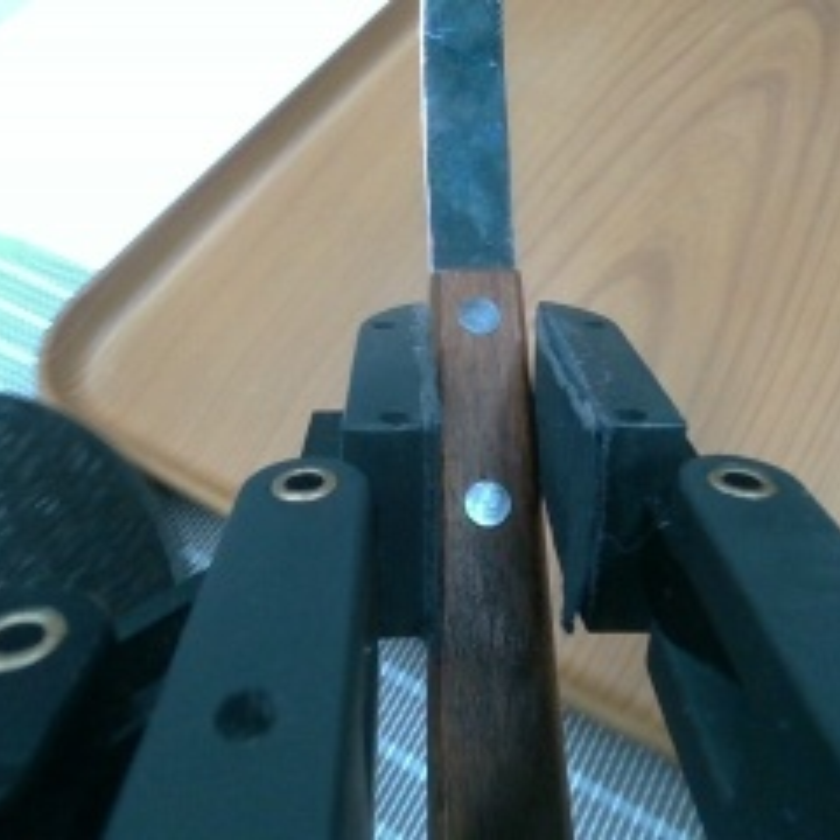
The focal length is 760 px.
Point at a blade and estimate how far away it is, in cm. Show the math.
Pixel: (470, 204)
Edge pixels: (424, 136), (505, 133)
Size in pixels = √((505 - 424)² + (136 - 133)²) = 81 px
True size ≈ 1.3 cm
Depth = focal length · true size / size in pixels = 760 · 1.3 / 81 = 12.2 cm
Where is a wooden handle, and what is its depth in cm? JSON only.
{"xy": [498, 796], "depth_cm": 8.1}
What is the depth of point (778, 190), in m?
0.208
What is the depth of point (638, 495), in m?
0.082
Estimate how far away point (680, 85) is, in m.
0.243
